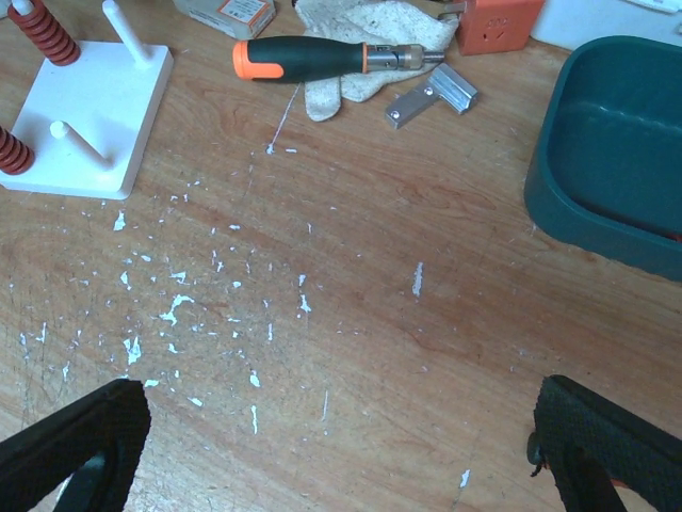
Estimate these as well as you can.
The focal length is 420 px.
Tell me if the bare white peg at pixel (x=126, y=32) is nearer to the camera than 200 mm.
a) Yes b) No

b)

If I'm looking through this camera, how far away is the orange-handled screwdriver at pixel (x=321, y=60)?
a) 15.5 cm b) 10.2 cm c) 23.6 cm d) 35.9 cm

d)

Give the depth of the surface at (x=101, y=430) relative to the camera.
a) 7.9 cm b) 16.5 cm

a)

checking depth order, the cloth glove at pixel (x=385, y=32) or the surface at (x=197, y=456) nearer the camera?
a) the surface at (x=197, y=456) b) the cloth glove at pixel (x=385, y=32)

a)

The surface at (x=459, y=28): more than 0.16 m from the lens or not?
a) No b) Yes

b)

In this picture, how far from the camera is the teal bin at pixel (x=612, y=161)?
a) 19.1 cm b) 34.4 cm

b)

